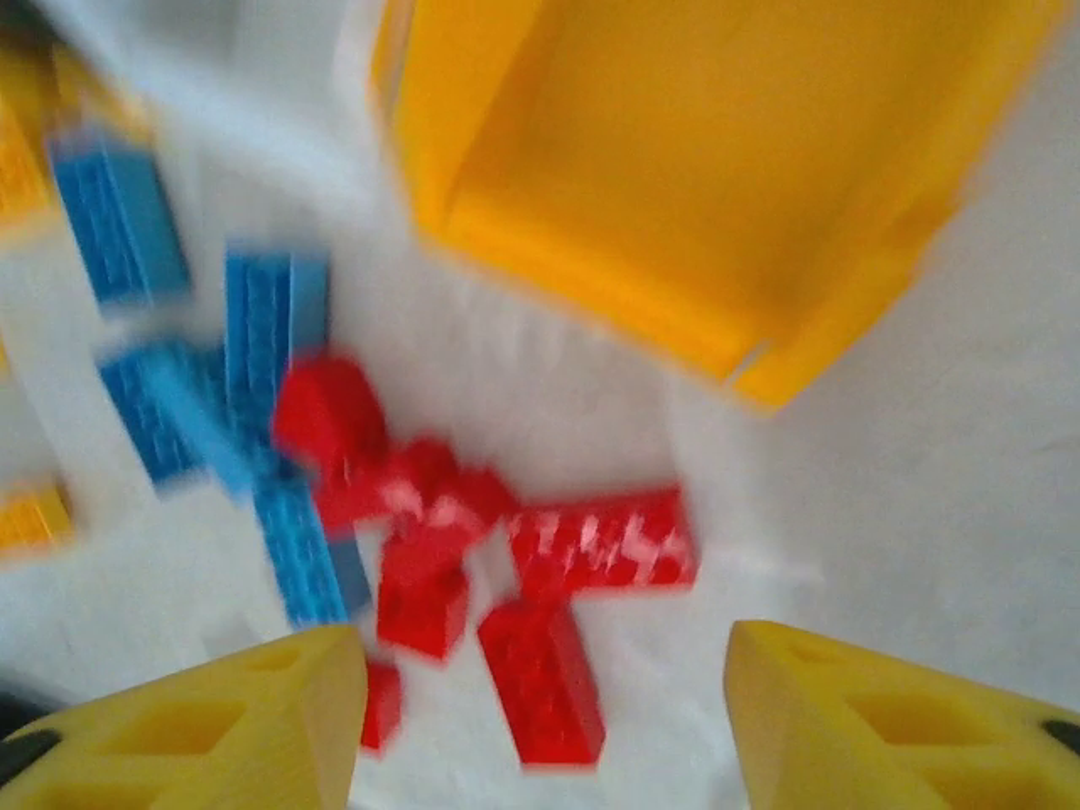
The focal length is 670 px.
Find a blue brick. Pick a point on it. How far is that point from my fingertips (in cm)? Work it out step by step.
Where the fingertips would meet: pixel (542, 657), depth ≈ 9.3 cm
Blue brick: pixel (107, 176), depth ≈ 25.5 cm
Forward = object depth - fingertip depth = 25.5 - 9.3 = 16.2 cm
Right of the fingertips ≈ -16.6 cm
Down from the fingertips ≈ -12.5 cm
Distance = sqrt(forward^2 + right^2 + down^2) = sqrt(16.2^2 + (-16.6)^2 + (-12.5)^2) = 26.3 cm
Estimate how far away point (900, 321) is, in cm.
19.5
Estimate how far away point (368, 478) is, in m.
0.238
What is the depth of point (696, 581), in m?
0.240
